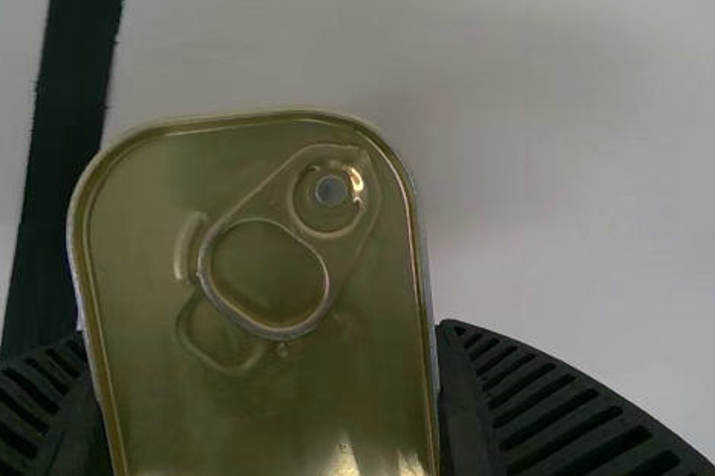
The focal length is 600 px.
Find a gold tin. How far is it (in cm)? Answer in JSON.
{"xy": [248, 250], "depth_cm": 9.6}
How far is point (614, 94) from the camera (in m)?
0.18
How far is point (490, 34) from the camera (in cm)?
17.2
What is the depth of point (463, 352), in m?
0.11
